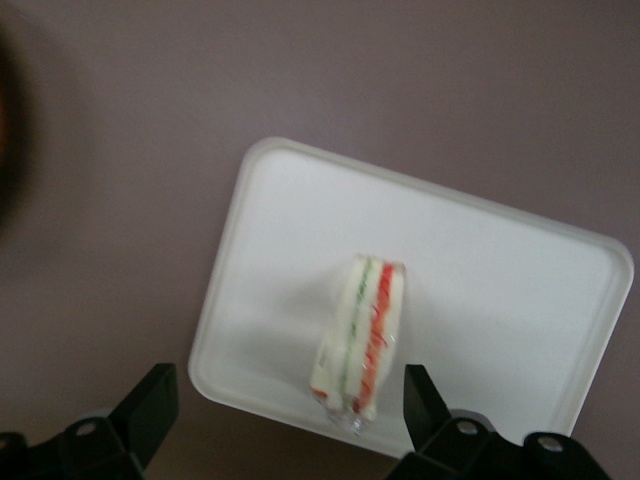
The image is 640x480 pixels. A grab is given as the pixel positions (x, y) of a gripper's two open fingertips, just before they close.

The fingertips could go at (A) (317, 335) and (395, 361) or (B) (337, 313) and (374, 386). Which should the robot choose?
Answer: A

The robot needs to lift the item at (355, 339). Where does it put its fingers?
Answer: [[319, 328], [400, 354]]

